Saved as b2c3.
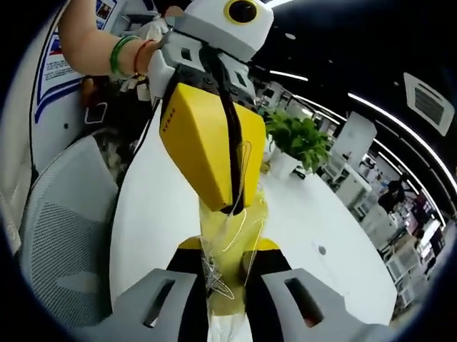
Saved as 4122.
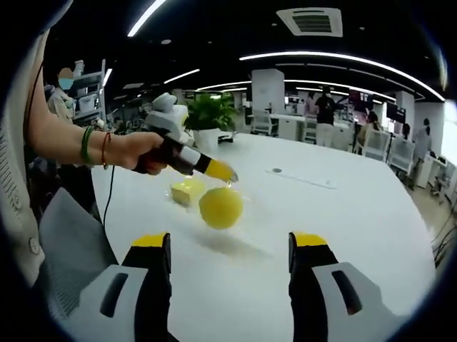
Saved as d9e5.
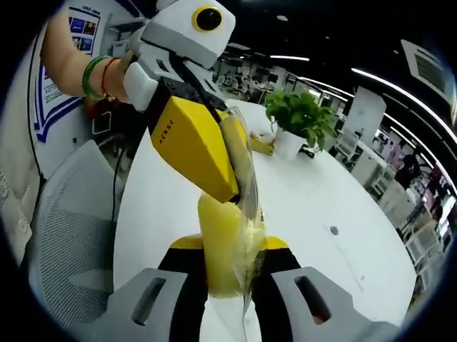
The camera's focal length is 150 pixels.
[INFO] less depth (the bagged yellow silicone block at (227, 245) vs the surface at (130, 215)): the bagged yellow silicone block at (227, 245)
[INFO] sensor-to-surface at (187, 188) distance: 40.7 centimetres
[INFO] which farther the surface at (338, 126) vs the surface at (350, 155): the surface at (338, 126)
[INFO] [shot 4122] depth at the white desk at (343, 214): 31.8 centimetres
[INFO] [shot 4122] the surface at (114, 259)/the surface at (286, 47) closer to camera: the surface at (114, 259)
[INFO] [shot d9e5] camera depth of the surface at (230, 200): 5.9 centimetres
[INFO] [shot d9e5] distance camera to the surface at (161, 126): 6.1 centimetres
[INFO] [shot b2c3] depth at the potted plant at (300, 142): 58.0 centimetres
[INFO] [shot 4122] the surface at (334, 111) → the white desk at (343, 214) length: 265.8 centimetres
